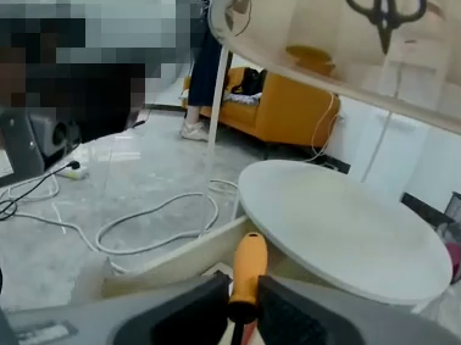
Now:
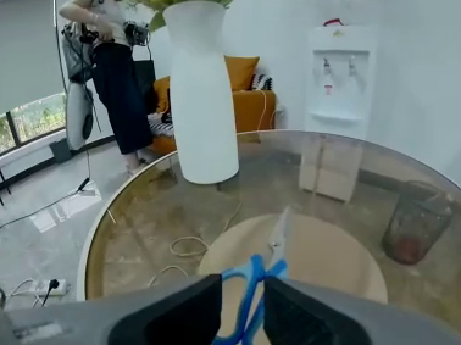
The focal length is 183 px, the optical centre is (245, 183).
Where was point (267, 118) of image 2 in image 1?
[328, 119]
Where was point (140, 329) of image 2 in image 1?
on the gripper
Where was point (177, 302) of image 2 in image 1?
on the gripper
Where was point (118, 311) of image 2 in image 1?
on the gripper
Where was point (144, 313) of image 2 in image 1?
on the gripper
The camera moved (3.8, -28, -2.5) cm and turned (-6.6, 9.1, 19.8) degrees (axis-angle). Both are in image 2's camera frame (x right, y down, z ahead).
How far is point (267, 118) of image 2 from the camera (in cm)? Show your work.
Same point in image 1: (328, 119)
Lens distortion: too large to triangulate
Estimated depth ≈ 122.5 cm
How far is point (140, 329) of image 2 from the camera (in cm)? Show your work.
Same point in image 1: it moves with the camera, so can't triangulate
Estimated depth ≈ 4.5 cm
